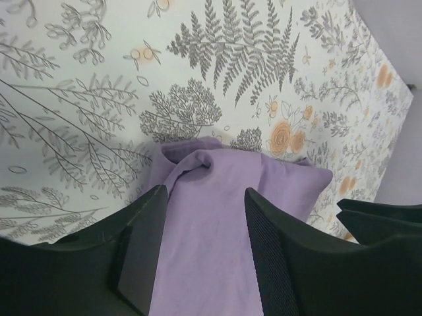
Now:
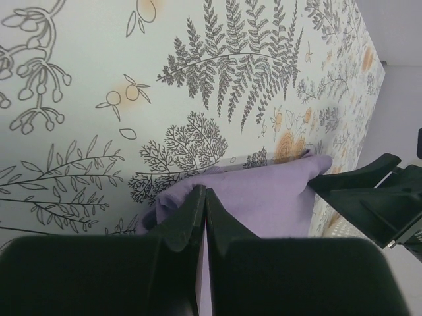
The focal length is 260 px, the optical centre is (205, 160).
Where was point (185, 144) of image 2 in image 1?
[185, 101]
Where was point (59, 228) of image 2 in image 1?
[90, 130]
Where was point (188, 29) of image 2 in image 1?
[191, 19]
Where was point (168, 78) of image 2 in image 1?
[174, 49]
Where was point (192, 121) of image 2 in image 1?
[192, 85]
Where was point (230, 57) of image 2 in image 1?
[226, 45]
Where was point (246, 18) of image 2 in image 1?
[241, 18]
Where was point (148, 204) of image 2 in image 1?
[152, 138]
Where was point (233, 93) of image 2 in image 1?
[227, 73]
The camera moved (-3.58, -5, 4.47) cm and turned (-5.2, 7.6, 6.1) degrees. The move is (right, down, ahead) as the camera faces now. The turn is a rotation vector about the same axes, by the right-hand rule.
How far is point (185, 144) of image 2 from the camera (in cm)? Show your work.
Same point in image 1: (185, 101)
Lens distortion: small
Without the rotation = (185, 101) rotated by (5.2, -7.6, -6.1) degrees = (141, 79)
Shift in y = 79 - 144 = -65 px
Pixels from centre = 79 - 160 = -81 px
Depth = (focal length × move down - pixels from centre × move ahead) / shift = (260 × (-5) - (-81) × 4.47) / (-65) = (-1300 - (-362.07)) / (-65) = -937.93 / (-65) = 14.4 cm
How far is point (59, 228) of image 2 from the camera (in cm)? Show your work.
Same point in image 1: (90, 130)
Lens distortion: small
Without the rotation = (90, 130) rotated by (5.2, -7.6, -6.1) degrees = (40, 118)
Shift in y = 118 - 228 = -110 px
Pixels from centre = 118 - 160 = -42 px
Depth = (focal length × move down - pixels from centre × move ahead) / shift = (260 × (-5) - (-42) × 4.47) / (-110) = (-1300 - (-187.74)) / (-110) = -1112.26 / (-110) = 10.1 cm
